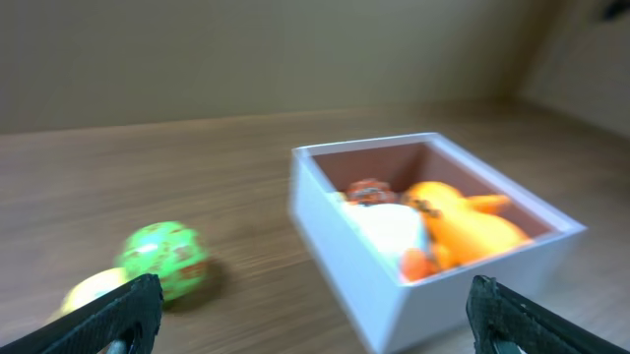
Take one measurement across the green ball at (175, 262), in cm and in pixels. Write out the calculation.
Physical size ≈ 6.8 cm
Opposite edges: (131, 236), (203, 279)
Size in pixels = √((203 - 131)² + (279 - 236)²) = 84 px
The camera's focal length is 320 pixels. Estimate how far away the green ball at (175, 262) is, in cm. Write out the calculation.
Distance from the camera = focal length × physical size / size in pixels = 320 × 6.8 / 84 = 25.9 cm
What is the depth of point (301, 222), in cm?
38.3
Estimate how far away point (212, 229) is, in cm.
36.0
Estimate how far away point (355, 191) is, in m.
0.39
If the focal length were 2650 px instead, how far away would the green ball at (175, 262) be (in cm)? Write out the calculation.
Distance from the camera = focal length × physical size / size in pixels = 2650 × 6.8 / 84 = 214.5 cm
